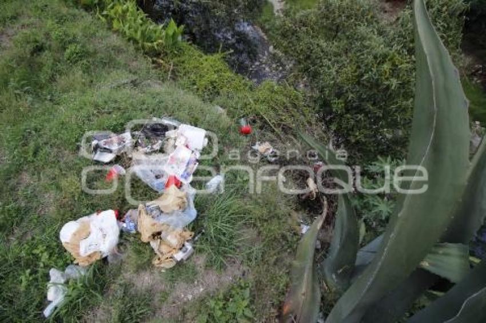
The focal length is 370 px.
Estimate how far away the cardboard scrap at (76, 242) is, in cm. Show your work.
Edges: (80, 218), (94, 262)
Physical span ≈ 29.0 cm
Span in the image = √((94 − 80)² + (262 − 218)²) = 46 px
Distance from the camera = focal length × physical span / span in the image = 370 × 29.0 / 46 = 233.3 cm
